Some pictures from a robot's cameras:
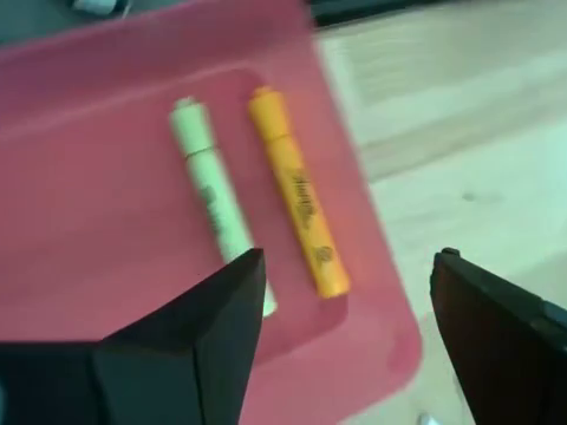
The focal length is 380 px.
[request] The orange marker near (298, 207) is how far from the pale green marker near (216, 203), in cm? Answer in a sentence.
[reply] It comes to 4.3 centimetres.
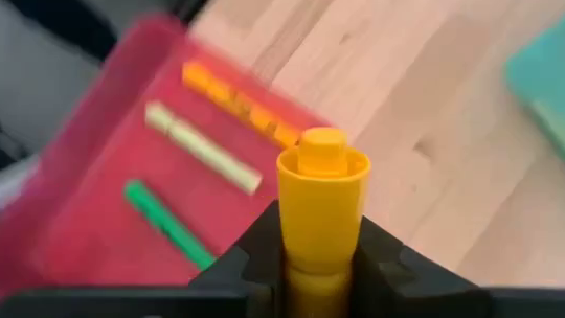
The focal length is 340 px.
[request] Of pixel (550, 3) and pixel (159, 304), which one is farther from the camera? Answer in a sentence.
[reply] That's pixel (550, 3).
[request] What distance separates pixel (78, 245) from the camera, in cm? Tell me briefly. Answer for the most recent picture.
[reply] 29.9 centimetres.
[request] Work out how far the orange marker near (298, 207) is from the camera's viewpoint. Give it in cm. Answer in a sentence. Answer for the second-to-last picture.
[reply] That's 20.8 centimetres.
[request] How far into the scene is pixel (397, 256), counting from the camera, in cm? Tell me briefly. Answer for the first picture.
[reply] Around 23.2 centimetres.
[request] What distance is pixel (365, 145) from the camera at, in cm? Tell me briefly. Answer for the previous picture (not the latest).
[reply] 22.8 centimetres.
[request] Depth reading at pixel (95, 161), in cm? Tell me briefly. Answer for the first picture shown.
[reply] Around 20.6 centimetres.
